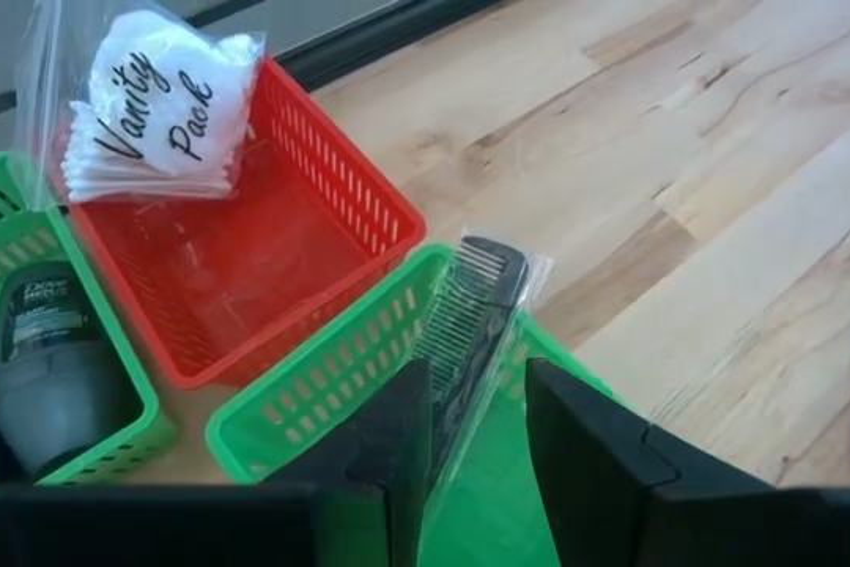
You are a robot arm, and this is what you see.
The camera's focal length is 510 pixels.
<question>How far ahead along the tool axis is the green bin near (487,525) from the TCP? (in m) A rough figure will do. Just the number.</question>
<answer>0.07</answer>
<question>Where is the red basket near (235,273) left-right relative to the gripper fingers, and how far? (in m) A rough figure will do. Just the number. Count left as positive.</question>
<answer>0.12</answer>
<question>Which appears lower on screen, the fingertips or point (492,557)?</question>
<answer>point (492,557)</answer>
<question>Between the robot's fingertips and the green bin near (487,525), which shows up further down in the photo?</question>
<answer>the green bin near (487,525)</answer>
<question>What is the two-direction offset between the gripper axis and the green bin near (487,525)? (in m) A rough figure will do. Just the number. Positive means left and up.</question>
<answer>-0.01, -0.11</answer>
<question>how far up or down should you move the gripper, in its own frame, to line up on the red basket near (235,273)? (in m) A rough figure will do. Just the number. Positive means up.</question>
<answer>-0.03</answer>
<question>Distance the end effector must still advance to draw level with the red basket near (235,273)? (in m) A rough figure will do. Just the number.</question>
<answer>0.15</answer>
